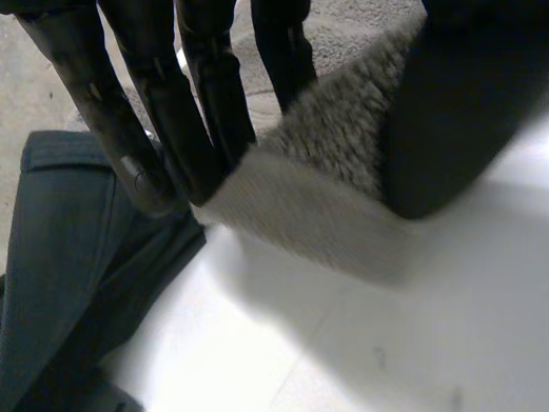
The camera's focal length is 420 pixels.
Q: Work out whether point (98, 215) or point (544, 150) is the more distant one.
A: point (98, 215)
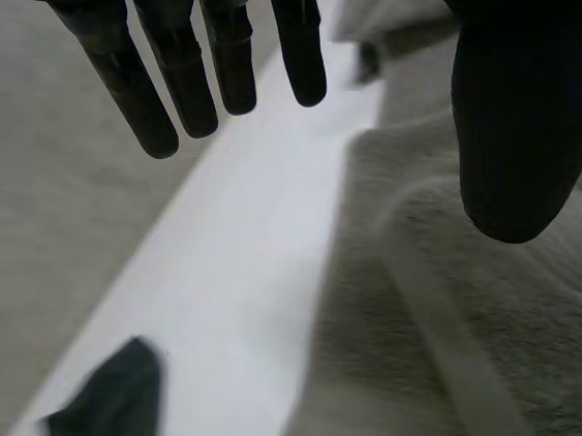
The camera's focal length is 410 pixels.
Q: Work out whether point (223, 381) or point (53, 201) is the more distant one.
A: point (53, 201)
